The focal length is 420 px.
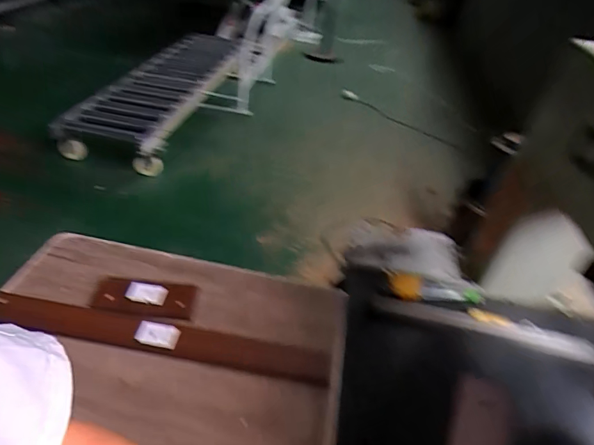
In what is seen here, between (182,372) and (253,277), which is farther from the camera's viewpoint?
(253,277)

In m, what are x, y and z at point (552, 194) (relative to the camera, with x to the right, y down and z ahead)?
(0.472, -0.053, 0.830)

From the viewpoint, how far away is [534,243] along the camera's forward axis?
88.7 centimetres

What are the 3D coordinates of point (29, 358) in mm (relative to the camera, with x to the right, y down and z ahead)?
(-188, 96, 283)

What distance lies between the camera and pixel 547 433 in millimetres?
621

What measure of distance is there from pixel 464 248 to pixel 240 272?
0.512 metres

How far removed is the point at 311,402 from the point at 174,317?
0.290 metres

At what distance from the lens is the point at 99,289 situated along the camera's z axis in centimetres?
79.9

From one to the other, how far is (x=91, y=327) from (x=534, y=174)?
85.6cm

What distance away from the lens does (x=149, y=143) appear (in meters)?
2.702

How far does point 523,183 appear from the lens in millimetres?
853

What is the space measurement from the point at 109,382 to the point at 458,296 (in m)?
0.697

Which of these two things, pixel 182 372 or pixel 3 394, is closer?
pixel 3 394

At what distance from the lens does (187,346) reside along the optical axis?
72.6 cm

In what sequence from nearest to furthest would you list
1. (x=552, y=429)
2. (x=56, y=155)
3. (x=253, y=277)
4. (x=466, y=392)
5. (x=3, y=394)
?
(x=3, y=394) < (x=466, y=392) < (x=552, y=429) < (x=253, y=277) < (x=56, y=155)

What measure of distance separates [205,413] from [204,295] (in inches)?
9.92

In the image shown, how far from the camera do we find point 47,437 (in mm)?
285

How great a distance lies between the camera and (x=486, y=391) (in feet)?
1.481

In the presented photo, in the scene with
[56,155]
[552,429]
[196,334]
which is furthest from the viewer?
[56,155]

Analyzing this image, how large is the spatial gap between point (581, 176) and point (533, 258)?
204 millimetres

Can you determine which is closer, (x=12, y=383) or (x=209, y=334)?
(x=12, y=383)

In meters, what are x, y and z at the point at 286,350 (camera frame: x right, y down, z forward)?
(-0.020, 0.224, 0.743)

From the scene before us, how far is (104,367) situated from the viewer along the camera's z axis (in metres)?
0.674
